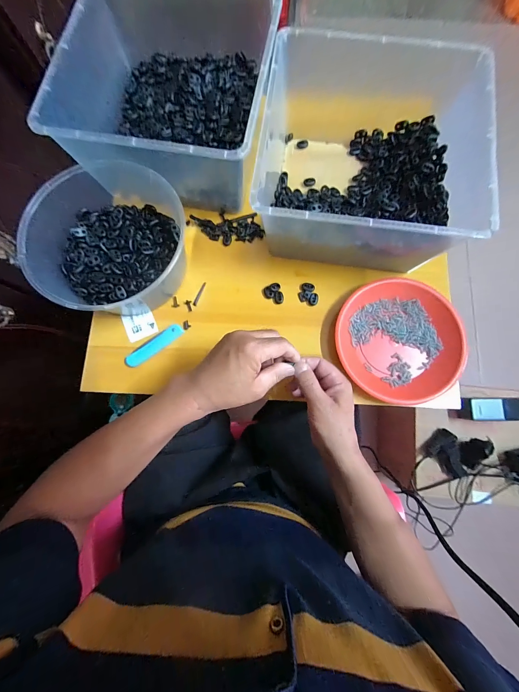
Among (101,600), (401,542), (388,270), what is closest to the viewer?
(101,600)

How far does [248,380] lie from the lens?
291mm

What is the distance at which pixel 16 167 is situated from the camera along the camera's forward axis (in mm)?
451

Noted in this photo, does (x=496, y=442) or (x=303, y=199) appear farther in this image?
(x=496, y=442)

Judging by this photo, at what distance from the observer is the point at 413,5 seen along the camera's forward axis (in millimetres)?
1456

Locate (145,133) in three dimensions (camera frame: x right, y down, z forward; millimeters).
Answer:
(-203, -382, 482)

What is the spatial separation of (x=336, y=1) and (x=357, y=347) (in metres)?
1.941

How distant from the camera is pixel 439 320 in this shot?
424 millimetres

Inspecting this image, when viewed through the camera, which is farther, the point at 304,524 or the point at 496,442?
the point at 496,442

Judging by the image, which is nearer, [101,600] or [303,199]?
[101,600]

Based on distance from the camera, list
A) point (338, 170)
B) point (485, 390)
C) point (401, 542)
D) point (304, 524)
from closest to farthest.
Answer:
point (401, 542) → point (304, 524) → point (338, 170) → point (485, 390)

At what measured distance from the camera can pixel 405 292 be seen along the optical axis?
43.3cm

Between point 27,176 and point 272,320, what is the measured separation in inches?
19.41

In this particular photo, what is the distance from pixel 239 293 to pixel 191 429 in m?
0.256

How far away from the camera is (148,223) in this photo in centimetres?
44.7

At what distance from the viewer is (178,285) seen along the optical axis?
1.500 ft

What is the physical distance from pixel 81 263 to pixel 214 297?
215 millimetres

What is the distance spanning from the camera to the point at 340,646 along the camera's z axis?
0.211 metres

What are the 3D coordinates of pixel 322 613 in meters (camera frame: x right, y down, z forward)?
(0.057, 0.242, 0.242)

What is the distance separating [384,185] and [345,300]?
0.225 m

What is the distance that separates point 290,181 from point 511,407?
28.58 inches

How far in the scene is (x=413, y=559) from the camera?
322 millimetres

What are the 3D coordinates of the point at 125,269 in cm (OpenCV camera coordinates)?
(-21.1, -12.1, 42.3)
